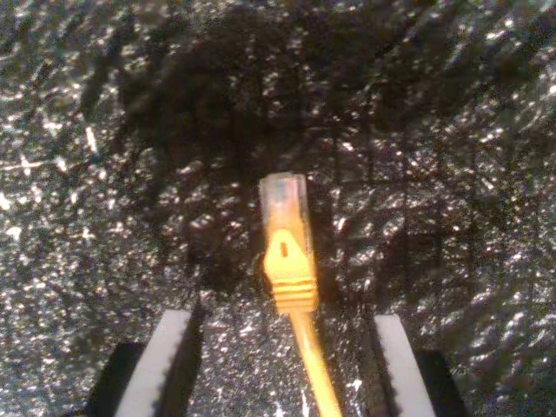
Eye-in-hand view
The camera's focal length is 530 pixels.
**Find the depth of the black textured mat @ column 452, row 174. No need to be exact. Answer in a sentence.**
The distance between the camera and the black textured mat @ column 452, row 174 comes out to 14 centimeters.

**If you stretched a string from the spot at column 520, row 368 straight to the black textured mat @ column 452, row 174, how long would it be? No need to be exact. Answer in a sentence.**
As the crow flies, the spot at column 520, row 368 to the black textured mat @ column 452, row 174 is 7 centimeters.

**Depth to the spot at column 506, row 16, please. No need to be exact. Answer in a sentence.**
From the viewpoint of this photo, the spot at column 506, row 16 is 12 centimeters away.

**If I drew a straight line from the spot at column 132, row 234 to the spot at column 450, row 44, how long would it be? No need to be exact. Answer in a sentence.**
As the crow flies, the spot at column 132, row 234 to the spot at column 450, row 44 is 10 centimeters.

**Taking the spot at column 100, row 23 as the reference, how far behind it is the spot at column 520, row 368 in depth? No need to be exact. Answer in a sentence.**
The depth offset of the spot at column 520, row 368 relative to the spot at column 100, row 23 is 5 centimeters.

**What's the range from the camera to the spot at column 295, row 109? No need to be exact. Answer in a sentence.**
Seen from the camera, the spot at column 295, row 109 lies at a depth of 13 centimeters.

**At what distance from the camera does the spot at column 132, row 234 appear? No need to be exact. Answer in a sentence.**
The camera sees the spot at column 132, row 234 at a depth of 15 centimeters.

